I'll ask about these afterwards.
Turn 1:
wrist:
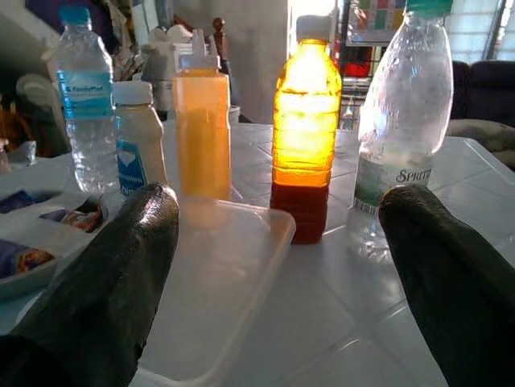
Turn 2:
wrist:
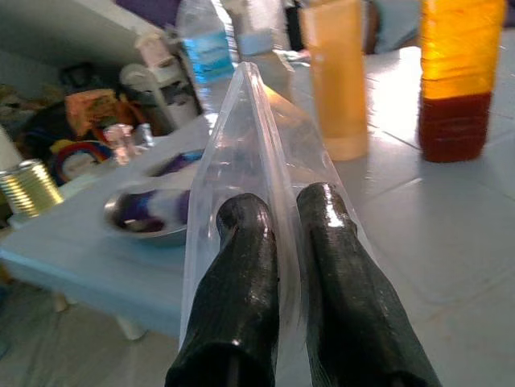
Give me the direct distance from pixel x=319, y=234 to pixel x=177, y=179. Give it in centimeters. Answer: 29.1cm
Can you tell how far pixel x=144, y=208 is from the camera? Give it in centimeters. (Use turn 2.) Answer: 33.0cm
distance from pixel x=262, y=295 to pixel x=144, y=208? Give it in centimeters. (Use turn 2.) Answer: 29.3cm
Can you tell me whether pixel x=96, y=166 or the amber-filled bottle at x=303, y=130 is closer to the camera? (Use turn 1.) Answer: The amber-filled bottle at x=303, y=130
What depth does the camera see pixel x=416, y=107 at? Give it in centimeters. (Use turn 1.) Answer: 25.4cm
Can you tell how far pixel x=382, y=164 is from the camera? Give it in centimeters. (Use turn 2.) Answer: 33.1cm
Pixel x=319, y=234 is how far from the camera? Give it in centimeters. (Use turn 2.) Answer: 7.4cm
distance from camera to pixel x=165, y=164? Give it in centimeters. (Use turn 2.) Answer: 40.2cm
